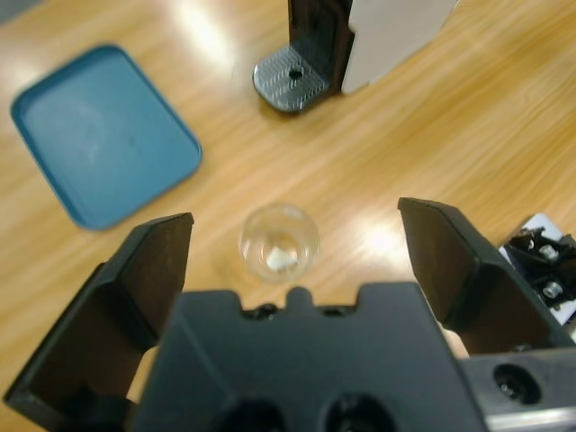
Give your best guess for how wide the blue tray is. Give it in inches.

6.7

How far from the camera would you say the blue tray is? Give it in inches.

13.0

